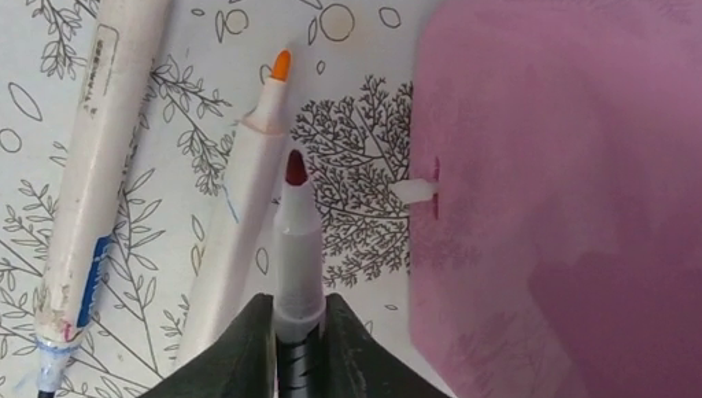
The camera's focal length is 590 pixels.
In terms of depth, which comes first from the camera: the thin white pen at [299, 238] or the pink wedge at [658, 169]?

The pink wedge.

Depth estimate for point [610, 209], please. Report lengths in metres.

~0.096 metres.

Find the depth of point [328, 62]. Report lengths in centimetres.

~15.7 centimetres.

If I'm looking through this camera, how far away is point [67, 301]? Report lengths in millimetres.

~150 millimetres.

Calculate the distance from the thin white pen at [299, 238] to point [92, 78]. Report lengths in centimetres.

~6.3 centimetres.

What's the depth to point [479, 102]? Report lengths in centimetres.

~13.0 centimetres.

